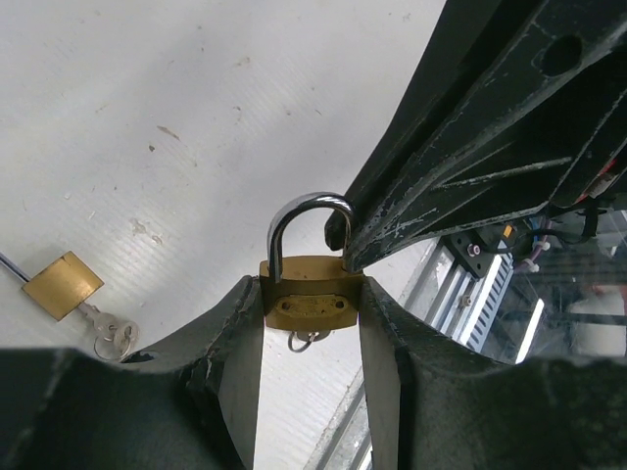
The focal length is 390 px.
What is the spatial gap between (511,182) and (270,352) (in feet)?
0.664

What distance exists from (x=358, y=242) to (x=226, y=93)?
0.690 ft

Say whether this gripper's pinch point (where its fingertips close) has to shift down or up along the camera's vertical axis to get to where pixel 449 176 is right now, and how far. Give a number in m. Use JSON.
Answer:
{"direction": "up", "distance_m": 0.037}

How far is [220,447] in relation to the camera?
7.7 centimetres

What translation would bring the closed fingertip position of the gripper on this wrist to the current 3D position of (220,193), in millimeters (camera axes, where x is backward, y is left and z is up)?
(-123, 66, 50)

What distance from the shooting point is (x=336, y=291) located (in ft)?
0.441

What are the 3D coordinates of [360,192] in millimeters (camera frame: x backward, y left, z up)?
(-120, -14, 14)

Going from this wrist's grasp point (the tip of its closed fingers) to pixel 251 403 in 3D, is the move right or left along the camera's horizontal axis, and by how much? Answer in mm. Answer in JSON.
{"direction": "left", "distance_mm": 18}

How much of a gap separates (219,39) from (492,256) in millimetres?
348

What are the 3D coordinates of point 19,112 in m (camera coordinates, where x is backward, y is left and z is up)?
(-0.214, 0.166, 0.072)

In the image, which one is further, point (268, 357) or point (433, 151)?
point (268, 357)

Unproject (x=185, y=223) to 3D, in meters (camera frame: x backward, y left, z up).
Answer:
(-0.257, 0.086, 0.010)

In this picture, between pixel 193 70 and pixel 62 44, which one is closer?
pixel 62 44

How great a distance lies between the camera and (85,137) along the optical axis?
23.1 cm

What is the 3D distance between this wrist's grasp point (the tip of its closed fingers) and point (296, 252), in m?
0.151

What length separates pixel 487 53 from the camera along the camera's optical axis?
101 mm

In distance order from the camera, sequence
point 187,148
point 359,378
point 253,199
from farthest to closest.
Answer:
1. point 359,378
2. point 253,199
3. point 187,148

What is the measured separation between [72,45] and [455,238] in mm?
353

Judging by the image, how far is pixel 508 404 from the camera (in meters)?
0.038

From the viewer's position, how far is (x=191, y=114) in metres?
0.267

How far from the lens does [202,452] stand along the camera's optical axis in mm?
71

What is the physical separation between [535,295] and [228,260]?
0.399m

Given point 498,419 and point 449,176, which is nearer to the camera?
point 498,419

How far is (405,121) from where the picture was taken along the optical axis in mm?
113

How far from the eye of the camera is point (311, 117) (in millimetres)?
321

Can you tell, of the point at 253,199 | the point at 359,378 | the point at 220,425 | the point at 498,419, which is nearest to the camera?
the point at 498,419

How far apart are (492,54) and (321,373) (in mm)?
254
